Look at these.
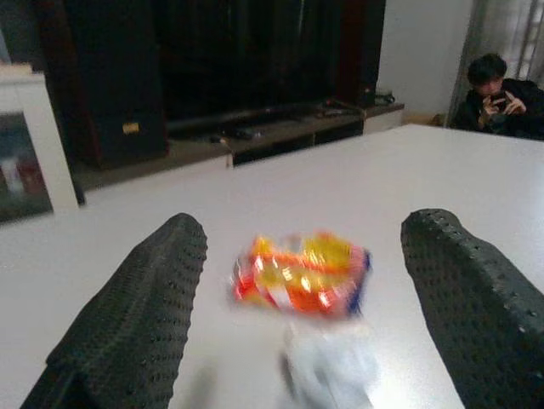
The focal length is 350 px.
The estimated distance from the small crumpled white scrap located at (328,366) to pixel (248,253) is 13.6 centimeters.
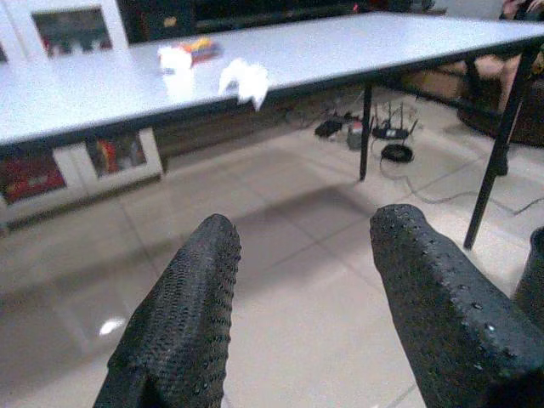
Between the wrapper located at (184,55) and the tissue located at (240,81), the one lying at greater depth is the wrapper.
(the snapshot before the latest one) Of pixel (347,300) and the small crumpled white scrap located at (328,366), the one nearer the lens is the small crumpled white scrap located at (328,366).
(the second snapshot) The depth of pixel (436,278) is 6.8 centimeters.
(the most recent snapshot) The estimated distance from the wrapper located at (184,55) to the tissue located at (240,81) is 23.7 centimeters.
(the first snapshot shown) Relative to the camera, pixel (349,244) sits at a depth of 32.9 centimeters.
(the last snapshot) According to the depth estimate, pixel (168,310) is 6.3 centimeters from the camera.
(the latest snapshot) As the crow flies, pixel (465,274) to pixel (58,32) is 157.5 centimeters.
